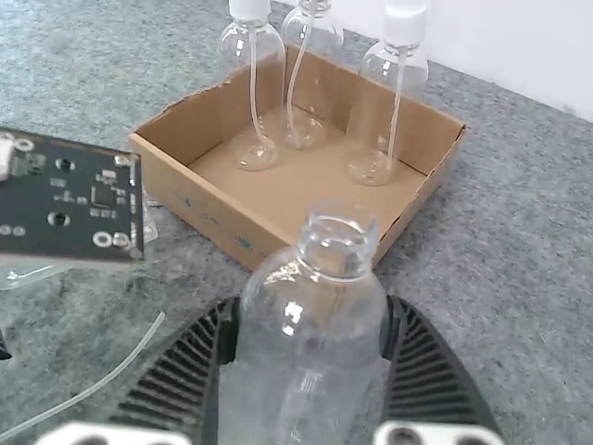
Query: Find the distance between pixel 151,51 and the camera. Round it.
Result: roughly 40 centimeters
Query: Do you think pixel 475,147 or pixel 152,203 is closer to the camera?
Result: pixel 152,203
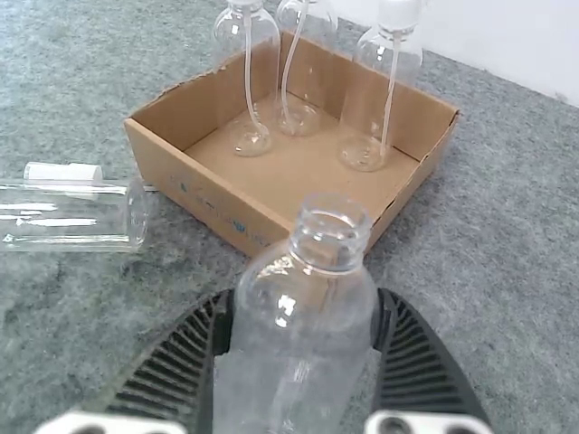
Query: Find the distance between pixel 9,63 and the camera. Round it.
Result: roughly 36 centimeters
Query: Do you think pixel 120,134 or pixel 393,308 is closer to the camera?
Result: pixel 393,308
